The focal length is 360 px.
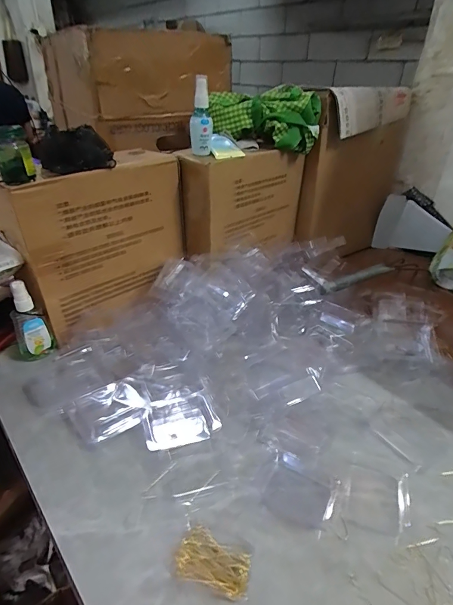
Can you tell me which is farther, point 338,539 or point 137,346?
point 137,346

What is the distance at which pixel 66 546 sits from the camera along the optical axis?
36.4cm

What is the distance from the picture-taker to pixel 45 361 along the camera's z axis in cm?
59.0

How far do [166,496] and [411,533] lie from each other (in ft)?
0.861

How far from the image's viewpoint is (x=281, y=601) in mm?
327

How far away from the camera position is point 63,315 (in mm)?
597

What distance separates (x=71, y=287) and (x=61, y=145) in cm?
21.4

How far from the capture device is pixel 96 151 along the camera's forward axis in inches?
21.34

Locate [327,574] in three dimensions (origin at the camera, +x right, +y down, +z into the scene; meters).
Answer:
(0.097, 0.260, 0.346)

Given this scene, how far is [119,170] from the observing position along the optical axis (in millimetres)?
566

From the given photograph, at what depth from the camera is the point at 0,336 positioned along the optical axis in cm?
63.8

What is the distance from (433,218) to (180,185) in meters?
0.687

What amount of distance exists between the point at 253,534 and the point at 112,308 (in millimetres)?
437

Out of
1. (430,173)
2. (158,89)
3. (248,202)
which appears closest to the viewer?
(248,202)

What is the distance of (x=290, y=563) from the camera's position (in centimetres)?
35.4

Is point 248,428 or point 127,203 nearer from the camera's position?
point 248,428

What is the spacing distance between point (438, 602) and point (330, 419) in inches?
8.14

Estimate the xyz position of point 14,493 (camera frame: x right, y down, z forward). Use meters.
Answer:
(-0.390, 0.349, 0.664)

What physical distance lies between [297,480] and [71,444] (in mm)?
284

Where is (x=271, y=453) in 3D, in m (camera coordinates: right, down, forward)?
(0.056, 0.187, 0.451)

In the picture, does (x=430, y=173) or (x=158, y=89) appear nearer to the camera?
(x=158, y=89)

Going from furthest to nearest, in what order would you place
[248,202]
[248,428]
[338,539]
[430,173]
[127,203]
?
[430,173] → [248,202] → [127,203] → [248,428] → [338,539]

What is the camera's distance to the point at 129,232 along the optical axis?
2.060ft
